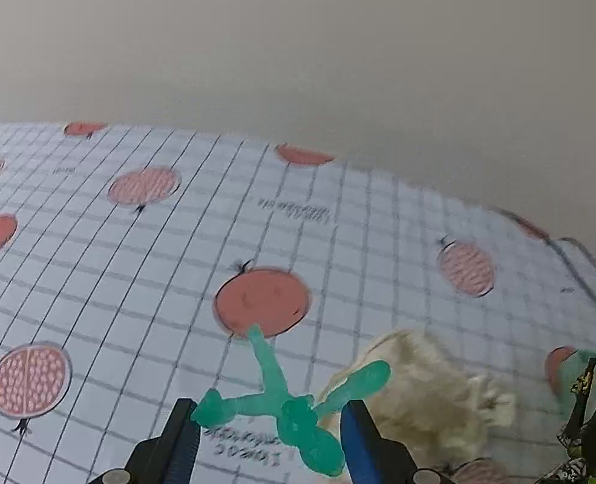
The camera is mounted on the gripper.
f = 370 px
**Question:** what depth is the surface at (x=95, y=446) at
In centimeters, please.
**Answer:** 18.0 centimeters

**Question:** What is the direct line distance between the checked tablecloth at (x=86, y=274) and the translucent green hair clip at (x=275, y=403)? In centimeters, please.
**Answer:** 22.8 centimeters

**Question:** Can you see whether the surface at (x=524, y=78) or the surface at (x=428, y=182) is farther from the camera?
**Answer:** The surface at (x=428, y=182)

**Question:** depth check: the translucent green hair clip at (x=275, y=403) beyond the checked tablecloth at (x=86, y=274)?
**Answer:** No

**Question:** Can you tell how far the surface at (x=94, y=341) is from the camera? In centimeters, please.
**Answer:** 23.0 centimeters

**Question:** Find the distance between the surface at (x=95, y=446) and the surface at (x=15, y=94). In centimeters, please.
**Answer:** 56.0 centimeters

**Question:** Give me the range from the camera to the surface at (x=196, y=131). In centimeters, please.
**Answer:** 43.3 centimeters

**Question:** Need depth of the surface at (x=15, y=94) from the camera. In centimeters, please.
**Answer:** 43.7 centimeters

